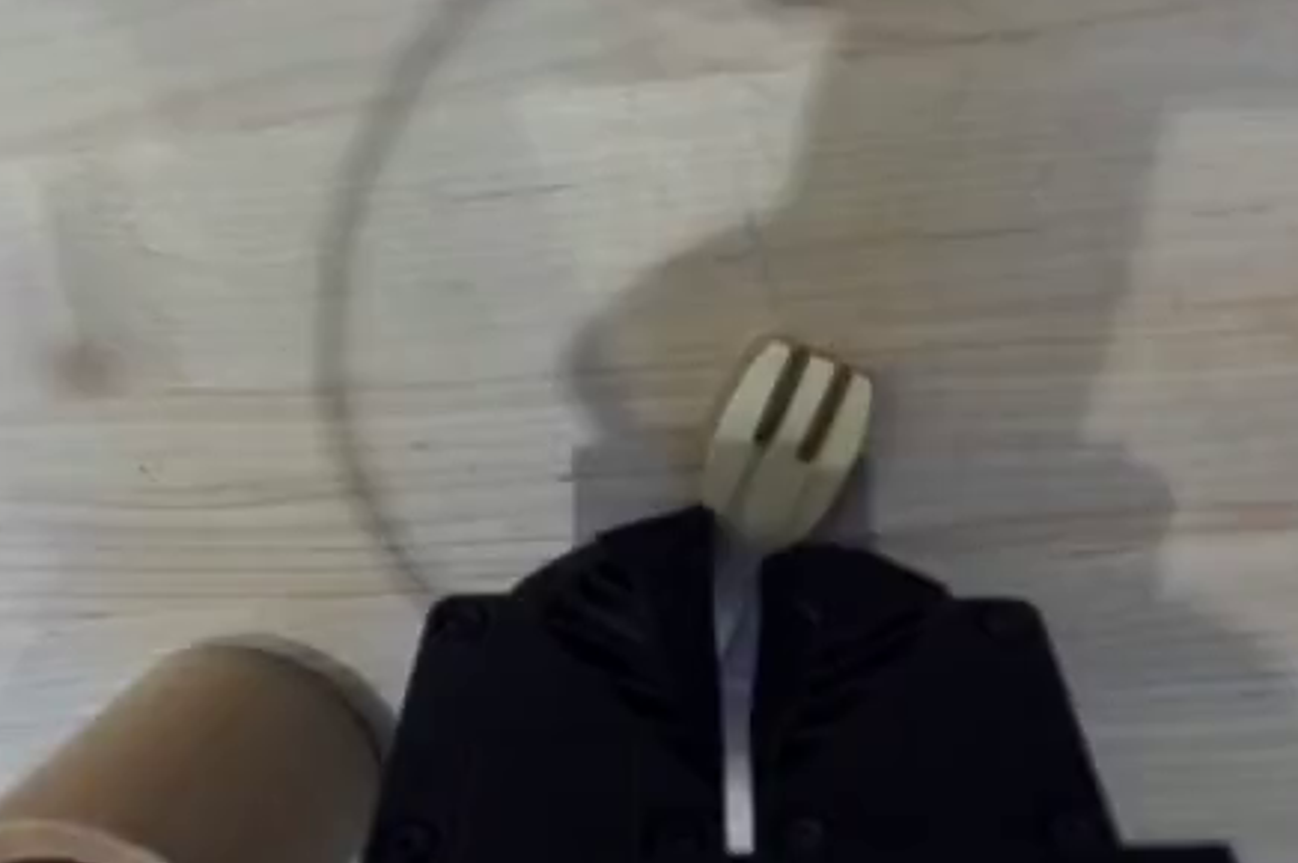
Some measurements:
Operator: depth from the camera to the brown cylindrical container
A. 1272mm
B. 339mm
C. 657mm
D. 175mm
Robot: D.
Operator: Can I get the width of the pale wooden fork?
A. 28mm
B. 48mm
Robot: A.
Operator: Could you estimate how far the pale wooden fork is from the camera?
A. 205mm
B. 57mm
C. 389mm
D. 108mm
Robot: A.
